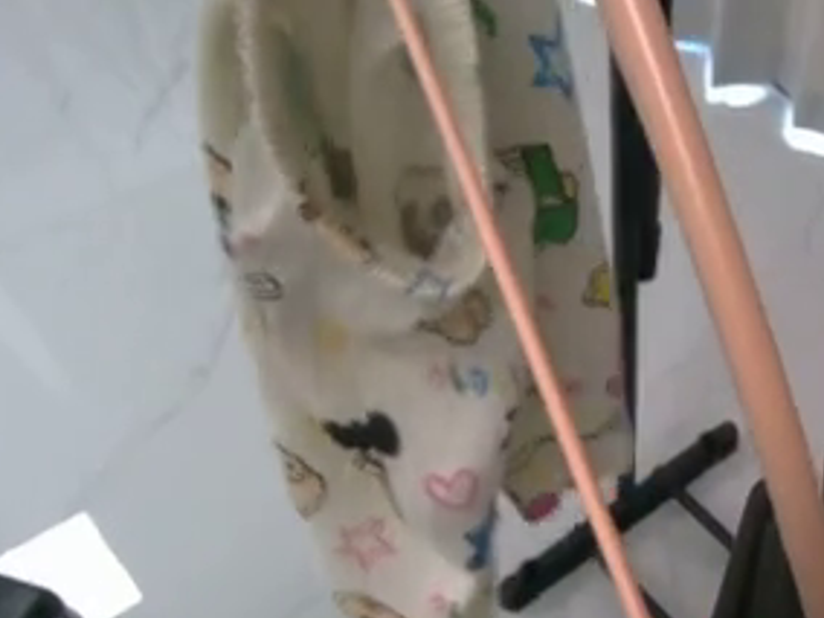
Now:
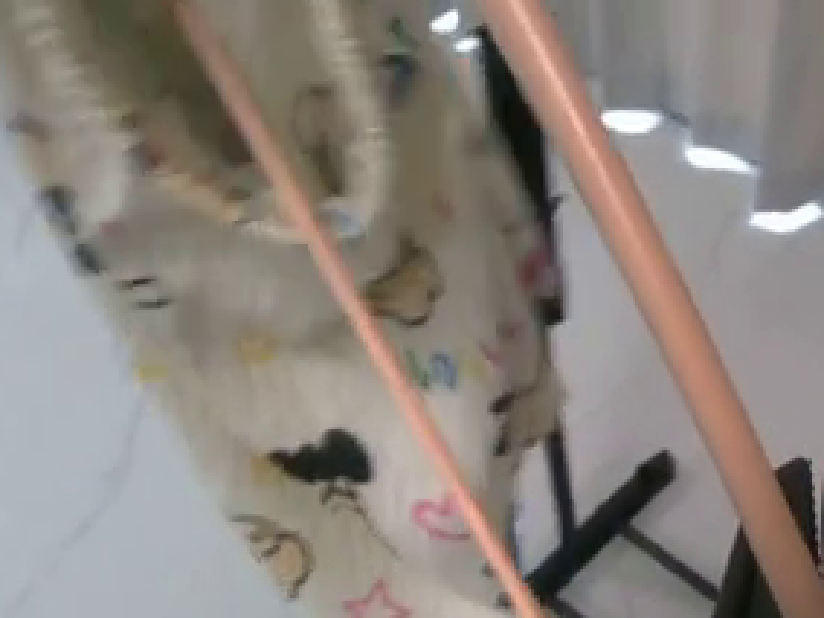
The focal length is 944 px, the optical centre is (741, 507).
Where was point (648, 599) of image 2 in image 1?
[693, 565]
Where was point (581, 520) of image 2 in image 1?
[640, 479]
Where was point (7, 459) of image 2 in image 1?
[100, 344]
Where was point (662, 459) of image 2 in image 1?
[727, 431]
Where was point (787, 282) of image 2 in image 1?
out of view
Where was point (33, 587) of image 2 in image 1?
[110, 470]
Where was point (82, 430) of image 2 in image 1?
[174, 326]
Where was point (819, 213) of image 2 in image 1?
out of view
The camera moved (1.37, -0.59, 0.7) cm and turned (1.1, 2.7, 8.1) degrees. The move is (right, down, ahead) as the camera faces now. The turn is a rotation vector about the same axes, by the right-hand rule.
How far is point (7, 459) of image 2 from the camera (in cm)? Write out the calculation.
Same point in image 1: (100, 344)
Lens distortion: too large to triangulate
Depth ≈ 129.9 cm
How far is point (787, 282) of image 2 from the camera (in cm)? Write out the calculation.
Same point in image 1: out of view, so can't triangulate
Depth ≈ 150.4 cm
